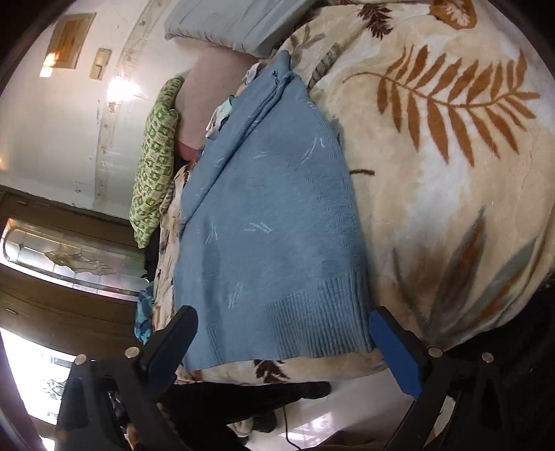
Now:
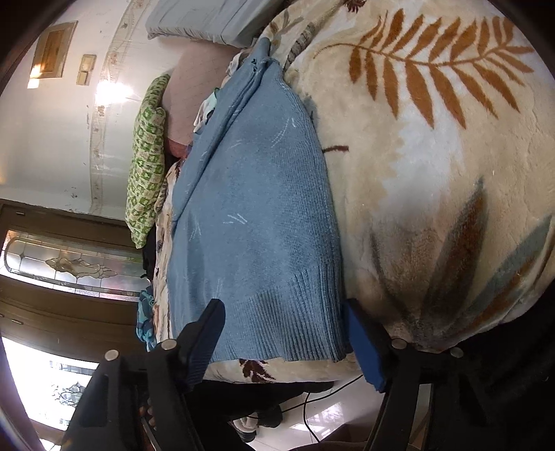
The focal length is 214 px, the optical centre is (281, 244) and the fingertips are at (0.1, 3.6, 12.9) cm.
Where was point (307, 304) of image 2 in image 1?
[336, 307]
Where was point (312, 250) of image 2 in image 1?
[343, 259]
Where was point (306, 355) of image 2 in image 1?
[332, 352]
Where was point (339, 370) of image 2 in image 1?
[355, 368]
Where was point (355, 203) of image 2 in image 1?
[381, 222]
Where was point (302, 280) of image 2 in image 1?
[332, 286]
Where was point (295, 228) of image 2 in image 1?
[327, 239]
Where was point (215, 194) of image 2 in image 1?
[237, 202]
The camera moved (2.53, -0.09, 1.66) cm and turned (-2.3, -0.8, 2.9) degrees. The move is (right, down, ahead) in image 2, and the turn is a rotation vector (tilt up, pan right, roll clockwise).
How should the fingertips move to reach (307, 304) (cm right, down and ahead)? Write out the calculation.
Match in image 1: (336, 307)
Lens distortion: too large to triangulate
Estimated depth ~ 11.9 cm
Right of the camera = (x - centre x) * depth / focal length = (307 - 281) * 11.9 / 214 = 1.4 cm
Down from the camera = (y - centre y) * depth / focal length = (304 - 244) * 11.9 / 214 = 3.3 cm
Offset = (right, down, depth) - fingertips = (1.4, 3.3, 11.9) - (0.1, 3.6, 12.9) = (1.3, -0.3, -1.0) cm
Would closing now pinch that exact spot? yes
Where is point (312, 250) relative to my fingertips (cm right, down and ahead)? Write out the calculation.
Match in image 1: (343, 259)
Lens distortion: small
Without the rotation = (343, 259) rotated by (2.3, 0.8, -2.9) degrees = (347, 247)
Shift in x = 347 - 312 = 35 px
Pixels from centre = 347 - 281 = 66 px
Depth = (focal length * move right - pixels from centre * move ahead) / shift = (214 * 2.53 - 66 * 1.66) / 35 = (541.42 - 109.56) / 35 = 431.86 / 35 = 12.3 cm
Right of the camera = (x - centre x) * depth / focal length = (312 - 281) * 12.3 / 214 = 1.8 cm
Down from the camera = (y - centre y) * depth / focal length = (250 - 244) * 12.3 / 214 = 0.3 cm
Offset = (right, down, depth) - fingertips = (1.8, 0.3, 12.3) - (0.1, 3.6, 12.9) = (1.7, -3.3, -0.6) cm
Would closing now pinch that exact spot? no
